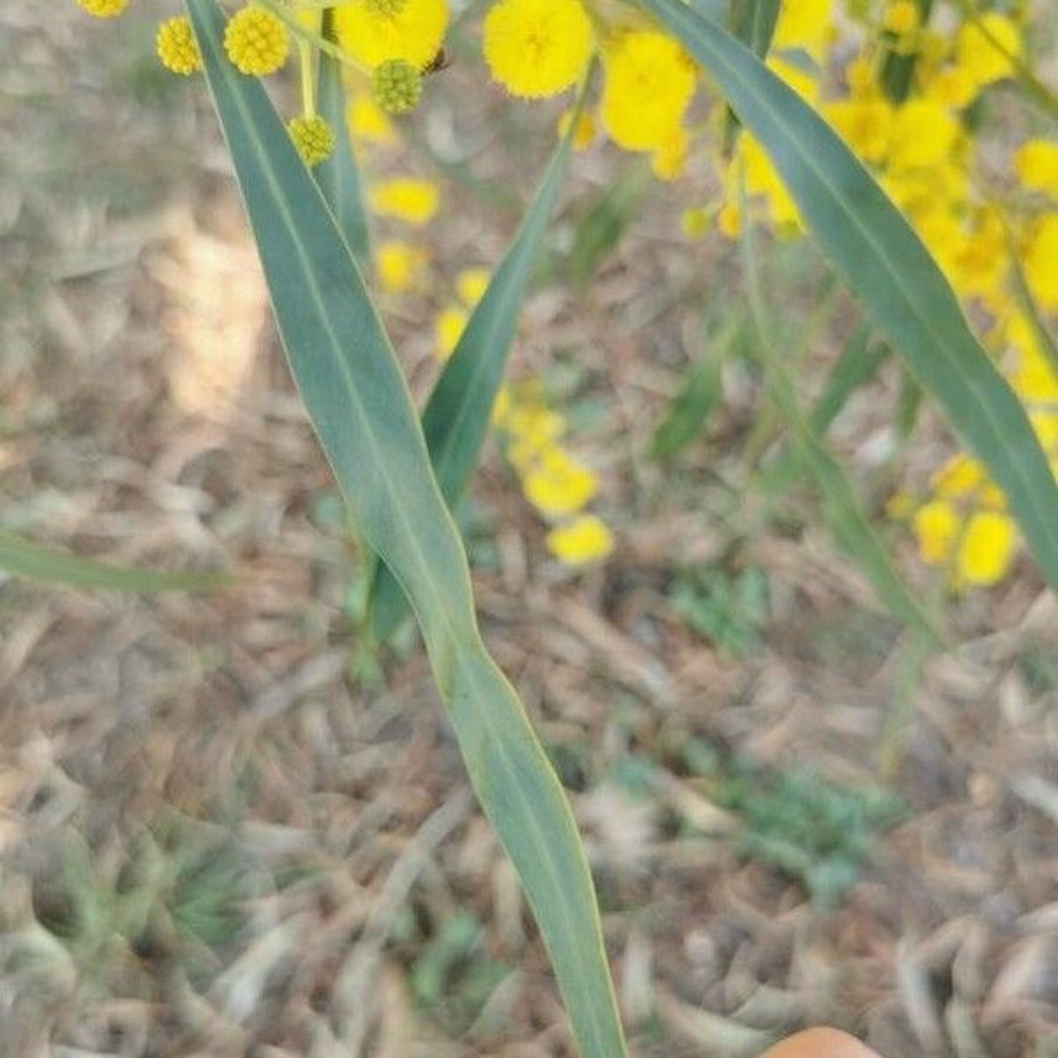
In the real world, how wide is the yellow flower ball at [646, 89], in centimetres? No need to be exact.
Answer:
1 centimetre.
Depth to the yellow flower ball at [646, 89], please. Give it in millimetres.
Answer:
243 millimetres.
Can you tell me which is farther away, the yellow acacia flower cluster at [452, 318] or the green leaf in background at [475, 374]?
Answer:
The yellow acacia flower cluster.
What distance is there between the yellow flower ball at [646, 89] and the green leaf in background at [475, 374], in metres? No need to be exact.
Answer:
0.04 metres.
